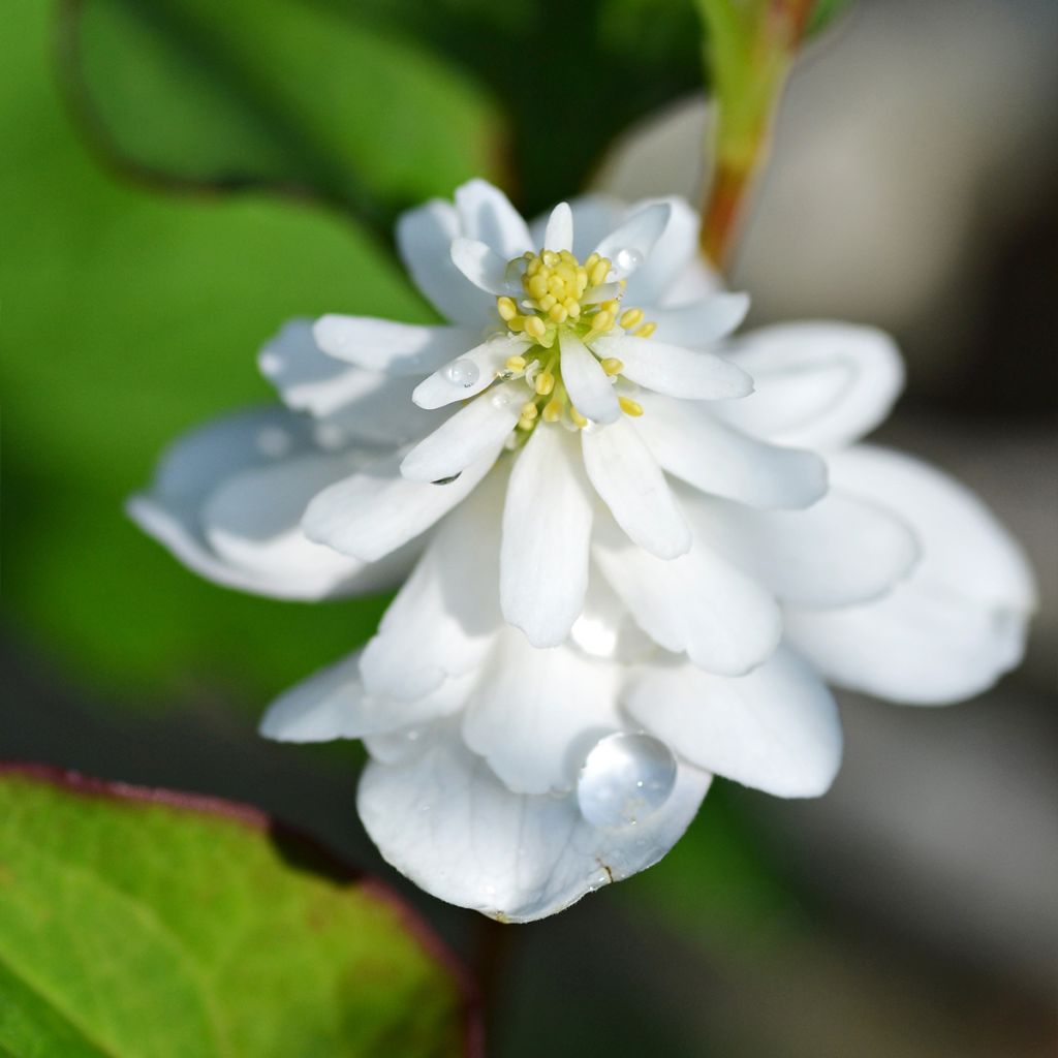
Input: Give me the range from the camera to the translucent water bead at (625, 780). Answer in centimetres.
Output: Maybe 7.8 centimetres.
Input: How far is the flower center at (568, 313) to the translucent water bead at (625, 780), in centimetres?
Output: roughly 1.8 centimetres
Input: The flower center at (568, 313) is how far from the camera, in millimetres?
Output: I'd estimate 76 millimetres.
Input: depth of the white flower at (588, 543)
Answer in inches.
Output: Looks like 3.1 inches.
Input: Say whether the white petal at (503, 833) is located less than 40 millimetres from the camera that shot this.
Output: nope
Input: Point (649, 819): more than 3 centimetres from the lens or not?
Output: yep
